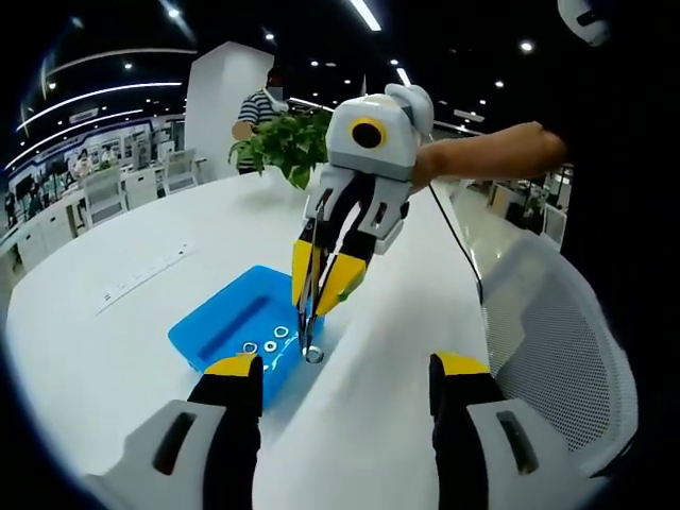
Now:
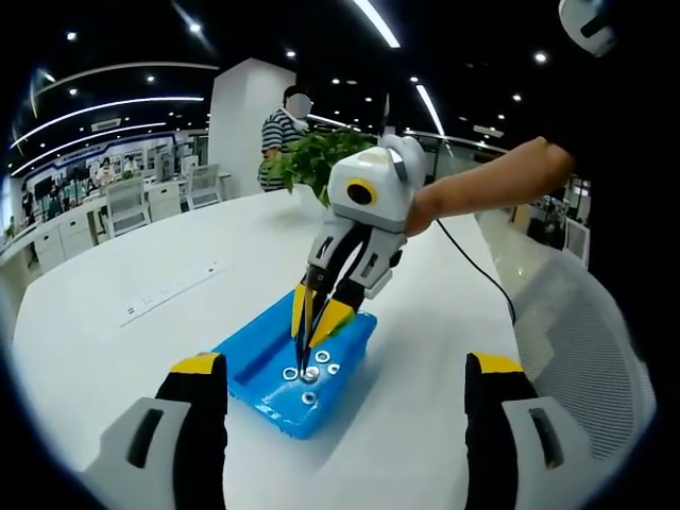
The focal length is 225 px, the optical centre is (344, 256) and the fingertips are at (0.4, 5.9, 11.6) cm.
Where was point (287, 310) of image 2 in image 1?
[248, 285]
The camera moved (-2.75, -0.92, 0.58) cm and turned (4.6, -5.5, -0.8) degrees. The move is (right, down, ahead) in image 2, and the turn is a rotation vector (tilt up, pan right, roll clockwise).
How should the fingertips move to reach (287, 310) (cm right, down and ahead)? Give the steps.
In image 1: (248, 285)
Lens distortion: too large to triangulate
Depth ≈ 28.6 cm
Right of the camera ≈ -7.6 cm
Down from the camera ≈ 7.3 cm
From the fingertips = (right, down, depth) - fingertips = (-7.6, 7.3, 28.6) - (0.4, 5.9, 11.6) = (-8.0, 1.4, 17.0) cm
Is that point where the fingertips would close? no
